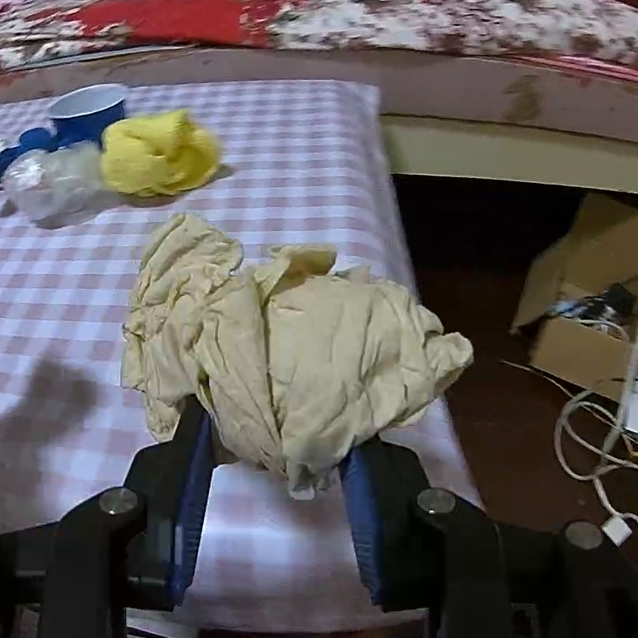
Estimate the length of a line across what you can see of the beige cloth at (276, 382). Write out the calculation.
Real size: about 5.2 cm
Endpoints: (246, 459), (330, 248)
Size in pixels = sqrt((330 - 246)^2 + (459 - 248)^2) = 227 px
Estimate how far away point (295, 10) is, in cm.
60.6
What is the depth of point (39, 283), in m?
0.315
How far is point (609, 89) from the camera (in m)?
0.586
